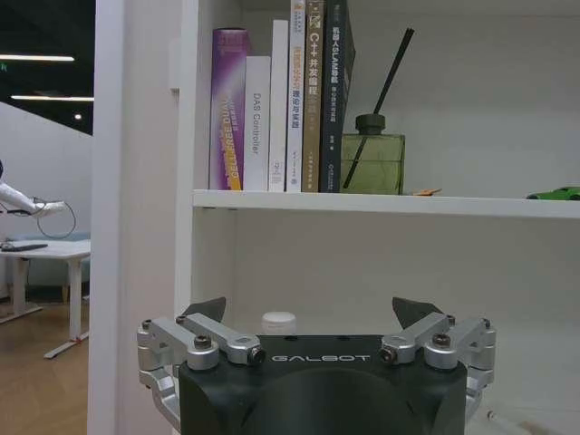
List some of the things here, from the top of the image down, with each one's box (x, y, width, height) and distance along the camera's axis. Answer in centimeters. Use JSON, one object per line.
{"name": "white book", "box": [286, 0, 20, 192], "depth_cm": 42.3}
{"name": "brown book", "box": [302, 0, 23, 192], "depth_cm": 42.3}
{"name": "black book", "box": [320, 0, 35, 193], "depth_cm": 42.3}
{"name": "white book", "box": [268, 20, 21, 172], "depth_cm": 42.5}
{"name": "purple book", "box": [209, 29, 40, 161], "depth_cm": 43.3}
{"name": "white book", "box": [243, 56, 28, 135], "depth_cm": 43.1}
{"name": "green glass diffuser bottle", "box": [341, 114, 64, 81], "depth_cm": 48.3}
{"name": "white table", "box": [0, 240, 91, 119], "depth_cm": 271.8}
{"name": "white bottle cap", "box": [262, 312, 34, 23], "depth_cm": 39.9}

